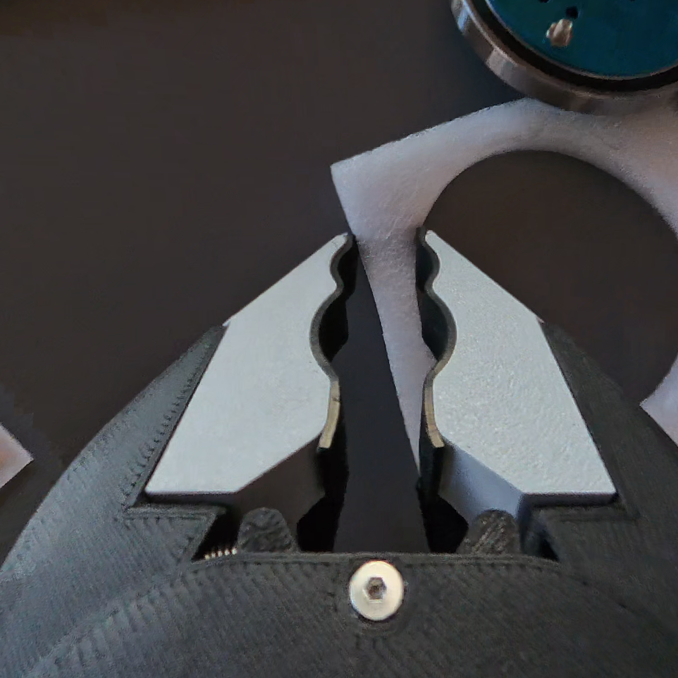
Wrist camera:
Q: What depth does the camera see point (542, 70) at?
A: About 116 millimetres
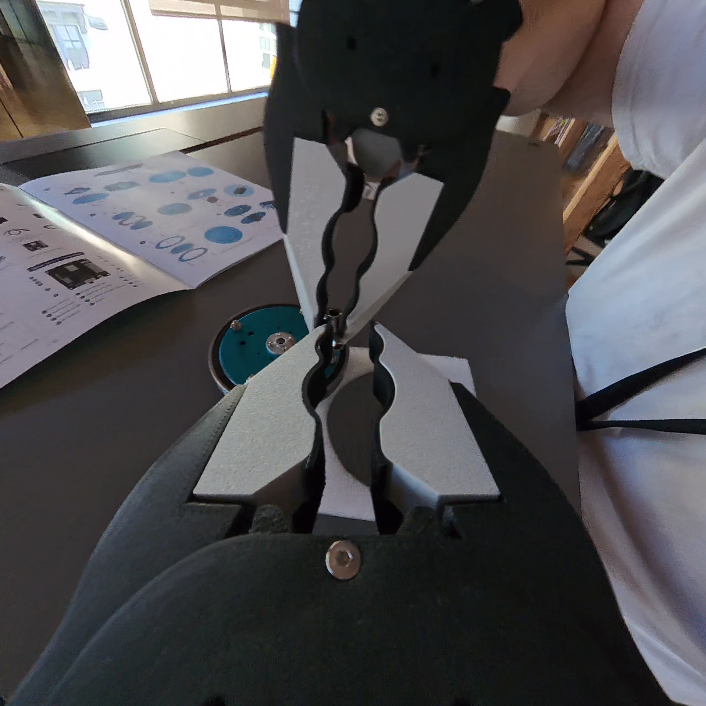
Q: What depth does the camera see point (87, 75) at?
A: About 2704 millimetres
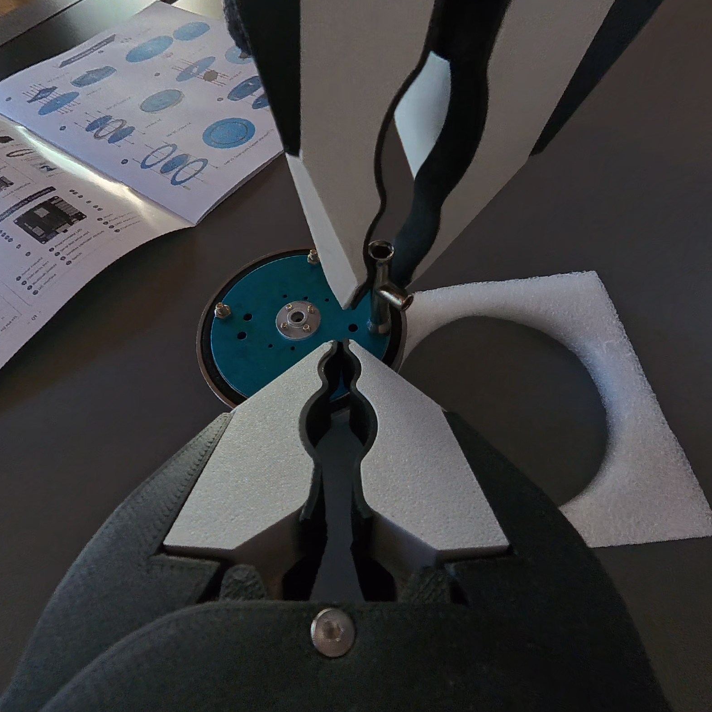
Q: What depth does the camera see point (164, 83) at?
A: About 324 millimetres
